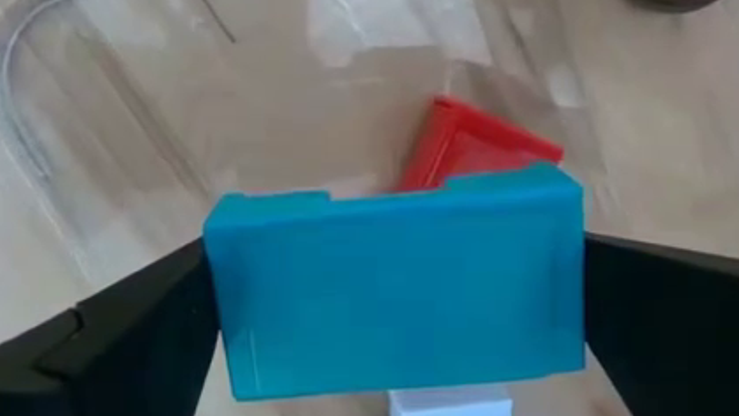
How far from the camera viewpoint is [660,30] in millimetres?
167

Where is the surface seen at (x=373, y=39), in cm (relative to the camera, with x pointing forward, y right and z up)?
(15.1, 0.1, 4.5)

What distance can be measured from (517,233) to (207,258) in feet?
0.168

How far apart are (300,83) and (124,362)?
0.098 metres

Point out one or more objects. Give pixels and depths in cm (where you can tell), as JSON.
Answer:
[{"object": "small clear tray", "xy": [50, 16]}, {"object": "red block", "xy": [464, 143], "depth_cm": 16.2}, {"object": "teal block", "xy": [392, 272], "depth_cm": 9.6}]

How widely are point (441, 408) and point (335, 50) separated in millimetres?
110

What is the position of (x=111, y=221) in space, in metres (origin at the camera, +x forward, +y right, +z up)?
(0.153, -0.070, -0.004)

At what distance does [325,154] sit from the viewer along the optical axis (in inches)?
6.25

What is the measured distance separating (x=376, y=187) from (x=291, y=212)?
72 millimetres

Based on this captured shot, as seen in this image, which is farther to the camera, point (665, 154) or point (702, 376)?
point (665, 154)

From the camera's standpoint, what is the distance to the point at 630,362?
3.59 inches

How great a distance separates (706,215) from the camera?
192 mm

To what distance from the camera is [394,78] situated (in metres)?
0.155

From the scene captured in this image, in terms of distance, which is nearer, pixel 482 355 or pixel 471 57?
pixel 482 355

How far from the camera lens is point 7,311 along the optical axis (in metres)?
0.156

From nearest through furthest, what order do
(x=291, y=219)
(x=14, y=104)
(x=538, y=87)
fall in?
(x=291, y=219) < (x=14, y=104) < (x=538, y=87)

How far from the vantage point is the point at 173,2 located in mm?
138

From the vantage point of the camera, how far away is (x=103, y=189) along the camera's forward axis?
15.0 centimetres
